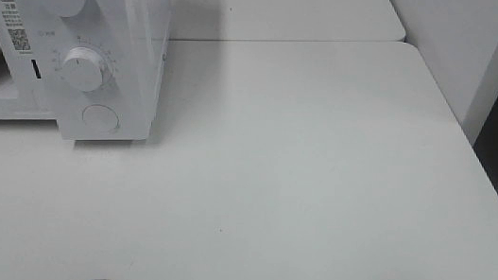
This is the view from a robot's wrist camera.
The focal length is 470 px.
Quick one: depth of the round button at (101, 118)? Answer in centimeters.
Approx. 48.7 centimeters
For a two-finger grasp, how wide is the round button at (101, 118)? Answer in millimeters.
Approx. 35 millimeters
